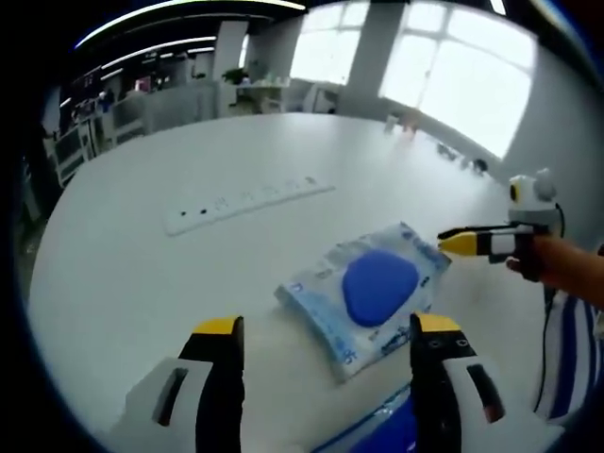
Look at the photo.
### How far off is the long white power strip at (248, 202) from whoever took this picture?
29 cm.

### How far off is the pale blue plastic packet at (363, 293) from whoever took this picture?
20 cm.

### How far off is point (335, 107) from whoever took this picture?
241 cm.

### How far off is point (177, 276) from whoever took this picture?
18 cm.

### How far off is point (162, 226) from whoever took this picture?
22 cm.

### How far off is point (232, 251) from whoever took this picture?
22 cm.

